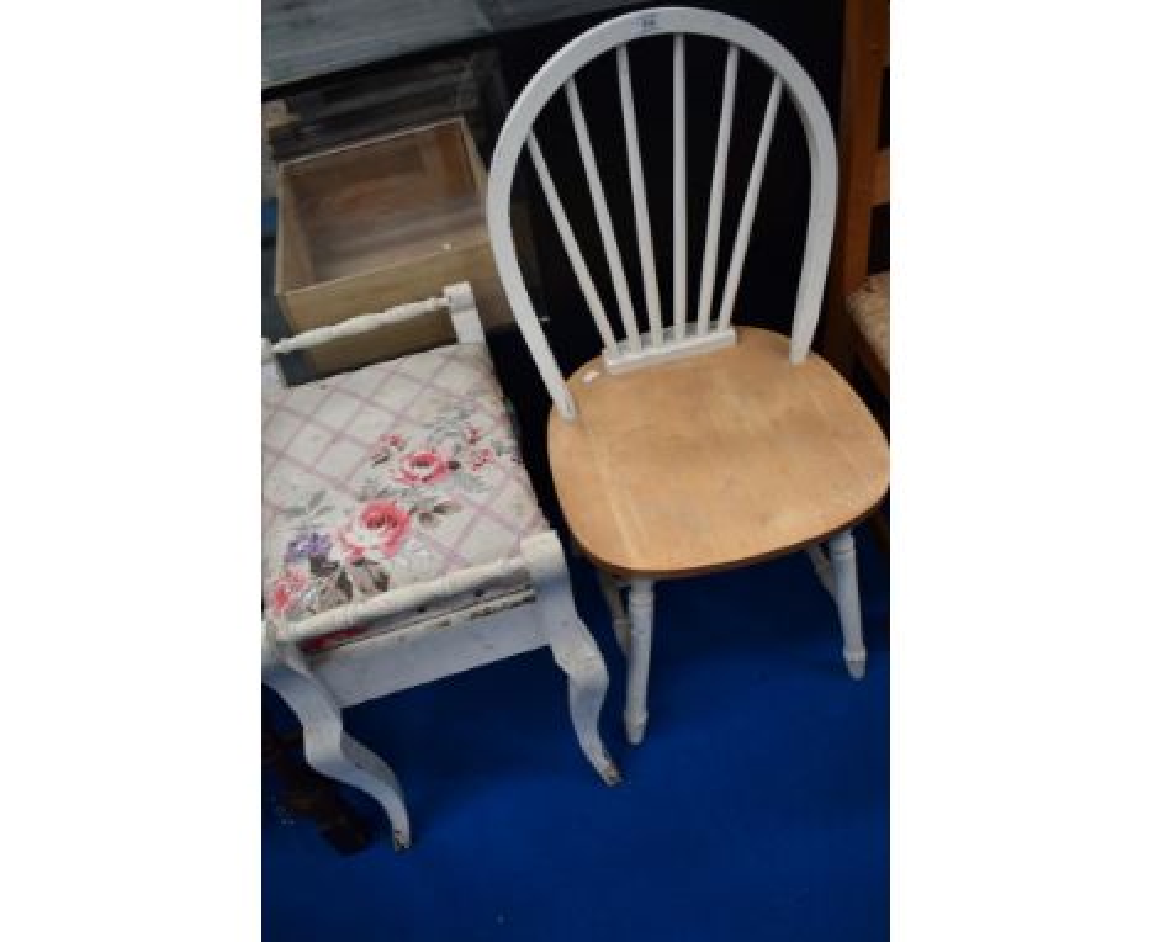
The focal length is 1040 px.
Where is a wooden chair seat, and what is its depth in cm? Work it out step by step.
Position in the image: (713, 459)
Edges: (556, 479), (883, 437)
Size in the image = sqrt((883 - 556)**2 + (479 - 437)**2) = 330 px
True size ~ 45.0 cm
Depth = focal length * true size / size in the image = 1040 * 45.0 / 330 = 141.8 cm
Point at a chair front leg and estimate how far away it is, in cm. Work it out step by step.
Position in the image: (570, 647)
Edges: (538, 536), (610, 782)
Size in the image = sqrt((610 - 538)**2 + (782 - 536)**2) = 256 px
True size ~ 33.5 cm
Depth = focal length * true size / size in the image = 1040 * 33.5 / 256 = 136.1 cm
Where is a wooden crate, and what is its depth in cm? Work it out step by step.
Position in the image: (383, 237)
Edges: (292, 329), (474, 149)
Size in the image = sqrt((474 - 292)**2 + (329 - 149)**2) = 256 px
True size ~ 41.2 cm
Depth = focal length * true size / size in the image = 1040 * 41.2 / 256 = 167.4 cm
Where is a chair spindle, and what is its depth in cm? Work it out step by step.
Position in the image: (602, 215)
Edges: (570, 80), (637, 351)
Size in the image = sqrt((637 - 570)**2 + (351 - 80)**2) = 279 px
True size ~ 37.1 cm
Depth = focal length * true size / size in the image = 1040 * 37.1 / 279 = 138.3 cm
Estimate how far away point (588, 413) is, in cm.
151.2
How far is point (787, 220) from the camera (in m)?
1.667
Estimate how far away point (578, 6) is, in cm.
139.5
